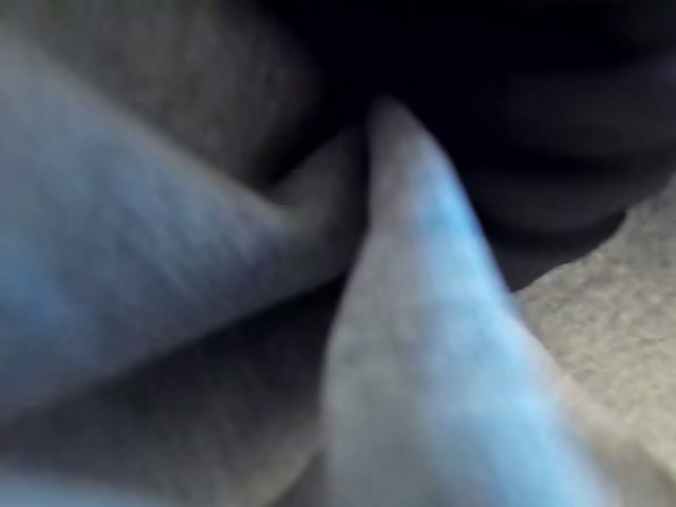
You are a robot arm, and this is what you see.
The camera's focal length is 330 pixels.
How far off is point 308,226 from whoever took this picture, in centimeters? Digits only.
6.8

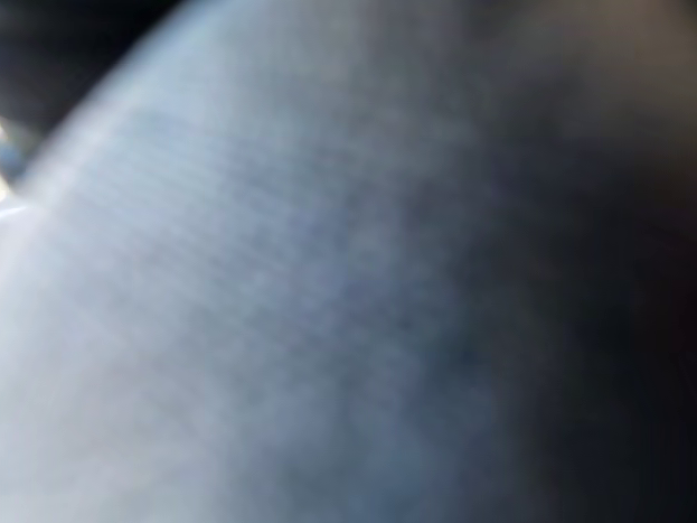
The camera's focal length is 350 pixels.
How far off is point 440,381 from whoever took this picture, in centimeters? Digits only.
6.5

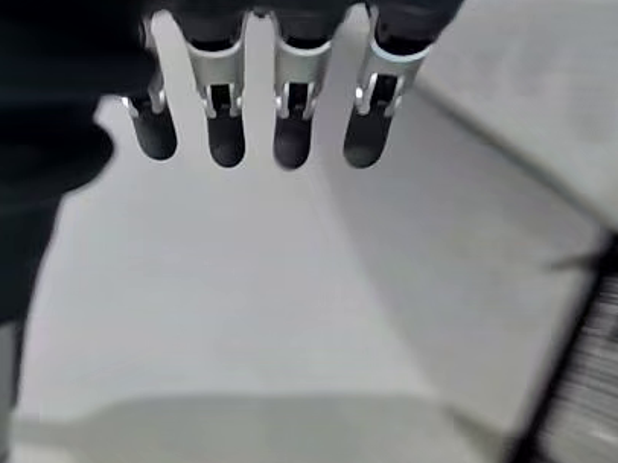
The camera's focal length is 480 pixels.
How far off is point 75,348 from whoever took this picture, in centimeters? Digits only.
45.0

